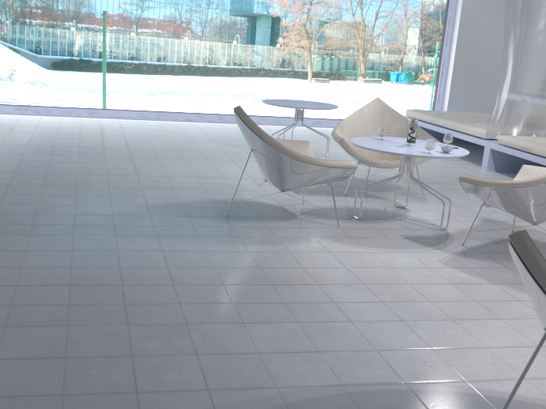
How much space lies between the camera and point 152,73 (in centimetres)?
1087

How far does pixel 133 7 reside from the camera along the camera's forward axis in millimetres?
10555

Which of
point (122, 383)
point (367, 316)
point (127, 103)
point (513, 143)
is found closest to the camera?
point (122, 383)

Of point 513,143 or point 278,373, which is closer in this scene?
point 278,373

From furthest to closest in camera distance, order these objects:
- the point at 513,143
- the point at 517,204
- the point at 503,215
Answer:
the point at 513,143 > the point at 503,215 > the point at 517,204

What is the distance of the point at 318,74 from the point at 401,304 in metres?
8.50

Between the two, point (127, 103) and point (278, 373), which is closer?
point (278, 373)

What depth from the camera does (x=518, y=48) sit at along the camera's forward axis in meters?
7.23

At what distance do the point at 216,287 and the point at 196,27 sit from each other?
811 cm

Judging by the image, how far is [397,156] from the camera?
20.1 feet

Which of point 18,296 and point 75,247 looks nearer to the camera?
point 18,296

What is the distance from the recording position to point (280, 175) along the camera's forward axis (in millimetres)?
4644

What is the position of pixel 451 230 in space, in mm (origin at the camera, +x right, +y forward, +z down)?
(1228, 4940, 183)

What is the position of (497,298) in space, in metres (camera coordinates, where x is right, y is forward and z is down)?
(1.15, 3.68, 0.48)

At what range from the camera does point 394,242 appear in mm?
4545

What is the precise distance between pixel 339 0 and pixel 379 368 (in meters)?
9.46

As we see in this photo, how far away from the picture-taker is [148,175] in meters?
5.91

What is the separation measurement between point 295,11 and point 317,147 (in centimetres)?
386

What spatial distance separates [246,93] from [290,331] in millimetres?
8643

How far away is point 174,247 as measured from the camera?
159 inches

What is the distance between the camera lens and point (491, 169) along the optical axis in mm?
7476

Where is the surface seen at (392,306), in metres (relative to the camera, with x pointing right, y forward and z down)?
(0.57, 3.43, 0.49)

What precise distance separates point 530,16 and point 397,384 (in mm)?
5664
